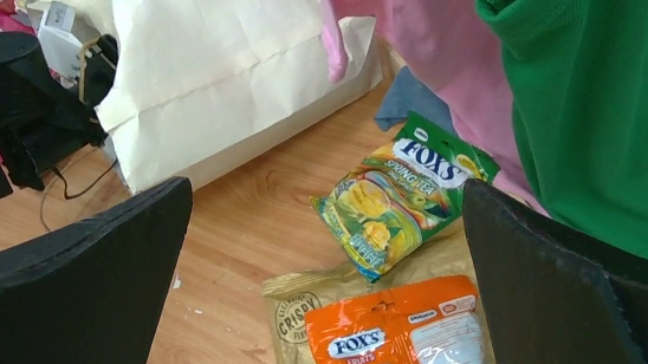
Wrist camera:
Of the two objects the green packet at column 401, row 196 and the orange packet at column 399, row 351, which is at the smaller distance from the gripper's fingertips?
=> orange packet
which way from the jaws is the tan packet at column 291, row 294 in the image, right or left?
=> left
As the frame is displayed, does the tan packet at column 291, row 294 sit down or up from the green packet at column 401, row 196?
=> down
